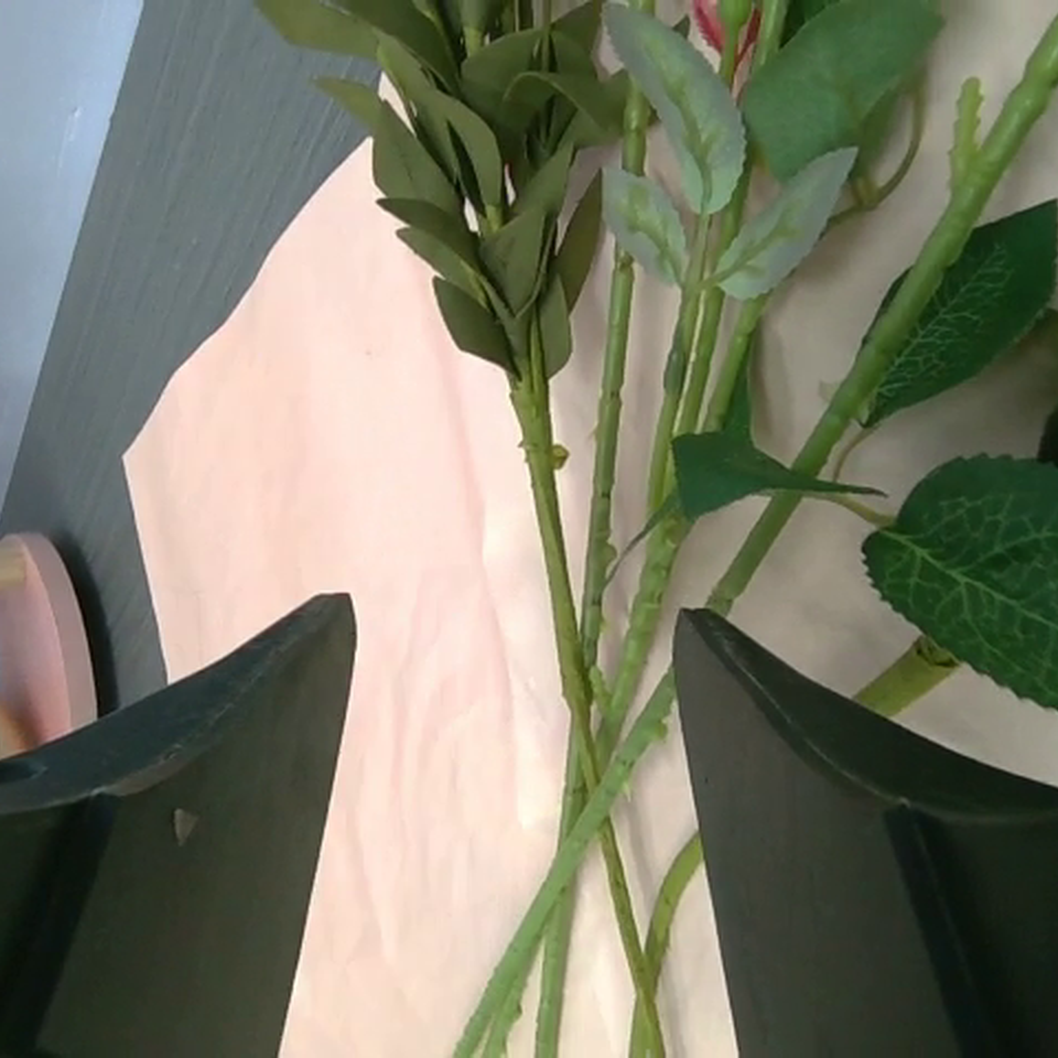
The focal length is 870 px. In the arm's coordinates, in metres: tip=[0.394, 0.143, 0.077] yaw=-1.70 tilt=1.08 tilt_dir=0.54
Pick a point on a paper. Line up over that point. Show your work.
Paper: at (329, 450)
Going straight down, the gripper lands at: (710, 595)
Offset right in the image ≈ -0.159 m
Offset up in the image ≈ 0.029 m
Image right, in the arm's axes = (cos(yaw), sin(yaw)) = (cos(-1.70), sin(-1.70)) = (-0.129, -0.992)
Image up, in the arm's axes = (-sin(yaw), cos(yaw)) = (0.992, -0.129)
Move = offset right × image right + offset up × image up = -0.159 × (-0.129, -0.992) + 0.029 × (0.992, -0.129) = (0.049, 0.154) m
New position = tip + move = (0.394, 0.143) + (0.049, 0.154) = (0.443, 0.297) m
Distance to move = √(0.049² + 0.154²) = 0.162 m
Lined up before the move (within 0.02 m)? 0.162 ≥ 0.02, so no
